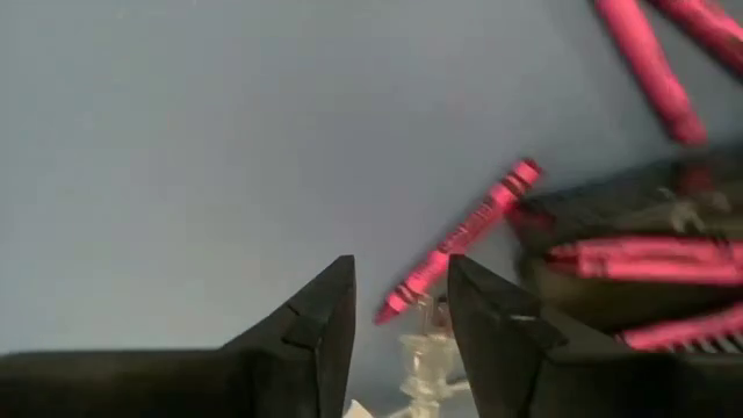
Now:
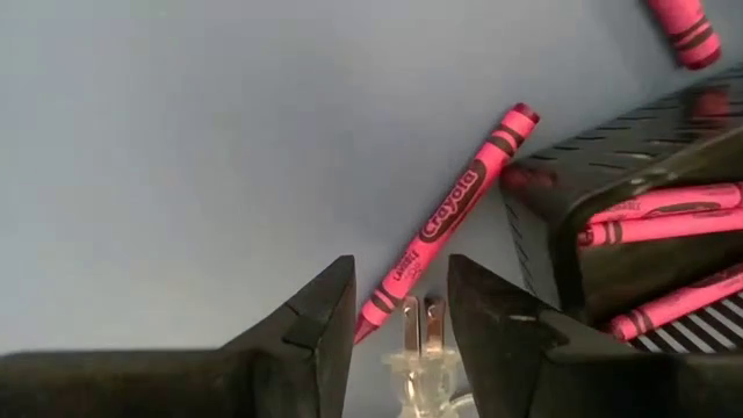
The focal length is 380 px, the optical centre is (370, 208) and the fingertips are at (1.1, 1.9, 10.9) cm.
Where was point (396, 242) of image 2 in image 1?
[419, 250]
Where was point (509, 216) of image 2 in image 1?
[513, 247]
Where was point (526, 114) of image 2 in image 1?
[533, 167]
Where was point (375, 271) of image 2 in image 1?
[397, 272]
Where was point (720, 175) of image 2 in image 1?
[698, 232]
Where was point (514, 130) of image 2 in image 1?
[522, 178]
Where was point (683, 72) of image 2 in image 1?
[671, 143]
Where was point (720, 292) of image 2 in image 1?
[697, 331]
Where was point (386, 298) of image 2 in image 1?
[407, 292]
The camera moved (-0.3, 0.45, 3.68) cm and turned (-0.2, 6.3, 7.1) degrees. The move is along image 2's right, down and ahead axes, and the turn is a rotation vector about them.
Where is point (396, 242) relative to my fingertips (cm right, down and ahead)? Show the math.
Same point in image 1: (419, 250)
Lens distortion: small
Without the rotation = (419, 250) rotated by (0.2, -6.3, -7.1) degrees = (382, 245)
Shift in x = 382 - 396 = -14 px
Pixels from centre = 382 - 370 = 12 px
Depth = (focal length · move right - pixels from centre · move ahead) / shift = (380 · (-0.3) - 12 · 3.68) / (-14) = (-114 - 44.16) / (-14) = -158.16 / (-14) = 11.3 cm
Right of the camera = (x - centre x) · depth / focal length = (396 - 370) · 11.3 / 380 = 0.8 cm
Down from the camera = (y - centre y) · depth / focal length = (242 - 208) · 11.3 / 380 = 1.0 cm
Offset = (right, down, depth) - fingertips = (0.8, 1.0, 11.3) - (1.1, 1.9, 10.9) = (-0.3, -0.9, 0.4) cm
Between the fingers? maybe
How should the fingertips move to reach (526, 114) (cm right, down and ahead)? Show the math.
Same point in image 1: (533, 167)
Lens distortion: small
Without the rotation = (533, 167) rotated by (0.2, -6.3, -7.1) degrees = (480, 151)
Shift in x = 480 - 526 = -46 px
Pixels from centre = 480 - 370 = 110 px
Depth = (focal length · move right - pixels from centre · move ahead) / shift = (380 · (-0.3) - 110 · 3.68) / (-46) = (-114 - 404.8) / (-46) = -518.8 / (-46) = 11.3 cm
Right of the camera = (x - centre x) · depth / focal length = (526 - 370) · 11.3 / 380 = 4.6 cm
Down from the camera = (y - centre y) · depth / focal length = (114 - 208) · 11.3 / 380 = -2.8 cm
Offset = (right, down, depth) - fingertips = (4.6, -2.8, 11.3) - (1.1, 1.9, 10.9) = (3.5, -4.7, 0.4) cm
Between the fingers? no
